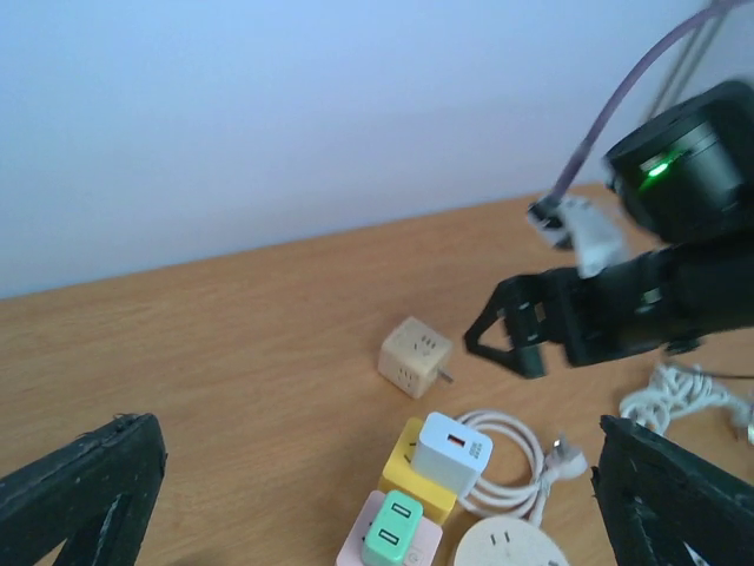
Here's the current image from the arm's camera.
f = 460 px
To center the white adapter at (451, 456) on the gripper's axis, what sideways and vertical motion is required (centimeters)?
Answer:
Right: 5.1 centimeters, down: 17.8 centimeters.
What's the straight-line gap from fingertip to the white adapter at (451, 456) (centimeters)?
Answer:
~24.7 centimeters.
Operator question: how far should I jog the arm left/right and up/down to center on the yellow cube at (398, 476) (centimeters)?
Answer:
Right: 1.6 centimeters, down: 22.0 centimeters.
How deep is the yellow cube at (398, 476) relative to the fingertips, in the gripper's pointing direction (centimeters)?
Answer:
~18.2 centimeters.
